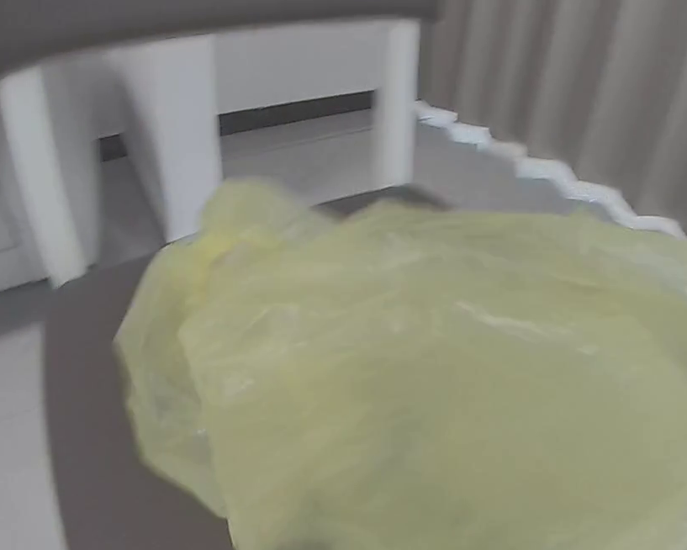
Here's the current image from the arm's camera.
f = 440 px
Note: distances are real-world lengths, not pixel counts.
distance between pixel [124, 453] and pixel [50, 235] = 228 mm.
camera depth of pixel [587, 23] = 1142 mm.
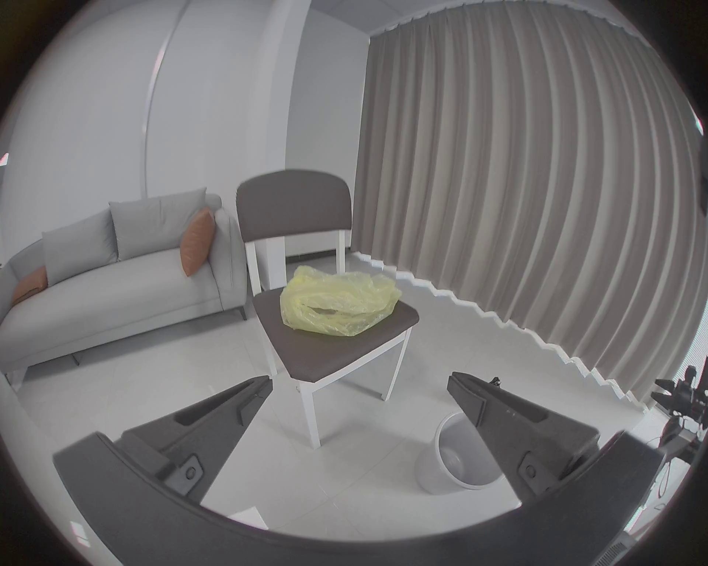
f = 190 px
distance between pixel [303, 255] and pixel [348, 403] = 1651 mm.
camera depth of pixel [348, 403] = 695 mm.
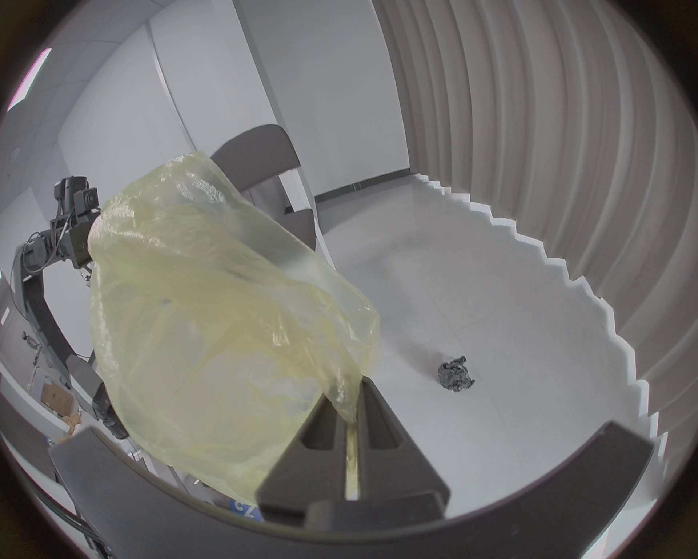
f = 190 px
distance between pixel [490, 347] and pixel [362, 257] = 803 mm.
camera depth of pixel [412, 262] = 976 mm.
